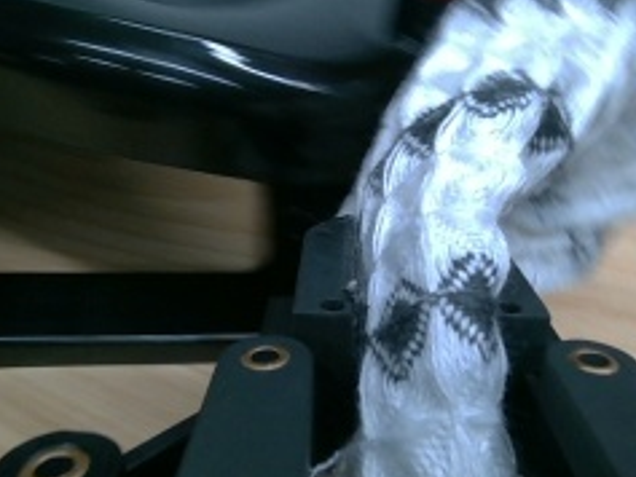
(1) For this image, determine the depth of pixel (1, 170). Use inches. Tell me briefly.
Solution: Looks like 9.5 inches.
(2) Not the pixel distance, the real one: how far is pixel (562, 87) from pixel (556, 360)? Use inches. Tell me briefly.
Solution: Roughly 1.6 inches in a straight line.
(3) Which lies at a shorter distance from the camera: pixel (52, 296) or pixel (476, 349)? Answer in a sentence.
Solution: It's pixel (476, 349).
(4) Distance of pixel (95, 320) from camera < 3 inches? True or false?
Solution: False
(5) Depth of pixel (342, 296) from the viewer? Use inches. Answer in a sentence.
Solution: Pixel (342, 296) sits about 3.2 inches away.
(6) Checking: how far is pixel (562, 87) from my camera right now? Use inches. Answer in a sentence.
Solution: I'd say 3.4 inches.
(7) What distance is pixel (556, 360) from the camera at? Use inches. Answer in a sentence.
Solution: Its depth is about 2.8 inches.
